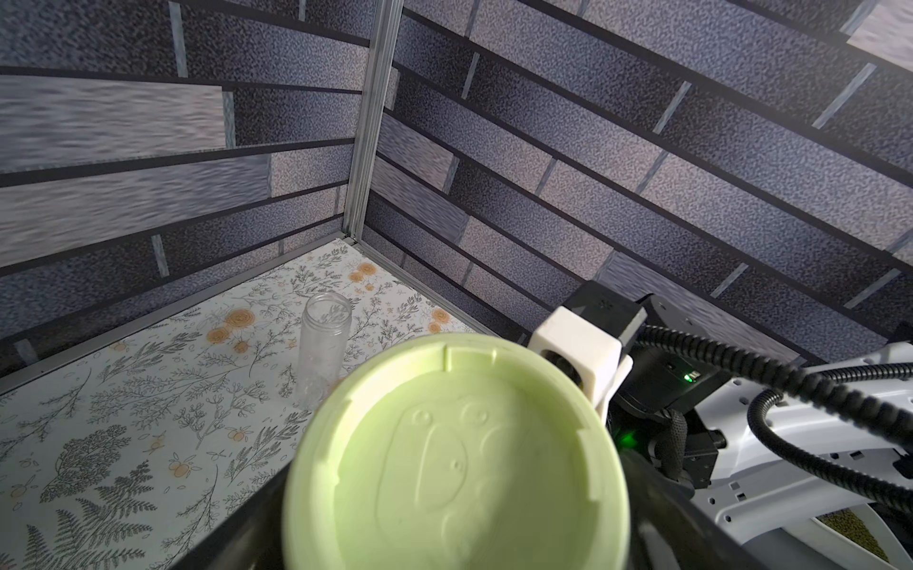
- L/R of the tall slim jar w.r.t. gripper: left
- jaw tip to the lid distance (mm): 19
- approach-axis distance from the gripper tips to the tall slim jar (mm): 248
